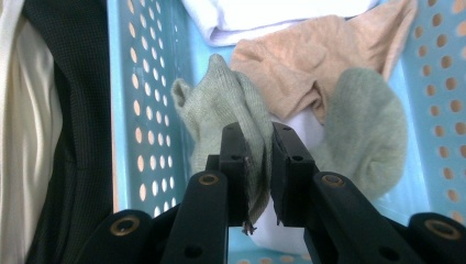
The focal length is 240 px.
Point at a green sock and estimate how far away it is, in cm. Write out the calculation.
Pixel: (362, 151)
Endpoints: (325, 118), (406, 147)
Size in the image = √((406 − 325)² + (147 − 118)²) = 86 px
Physical size ≈ 5.2 cm
Depth = focal length × physical size ÷ size in the image = 240 × 5.2 ÷ 86 = 14.5 cm
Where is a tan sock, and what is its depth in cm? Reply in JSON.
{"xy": [293, 62], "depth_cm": 18.4}
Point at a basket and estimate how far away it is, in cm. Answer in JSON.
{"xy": [161, 52], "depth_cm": 17.8}
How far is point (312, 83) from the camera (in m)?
0.168
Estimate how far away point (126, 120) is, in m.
0.117
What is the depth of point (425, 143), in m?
0.179
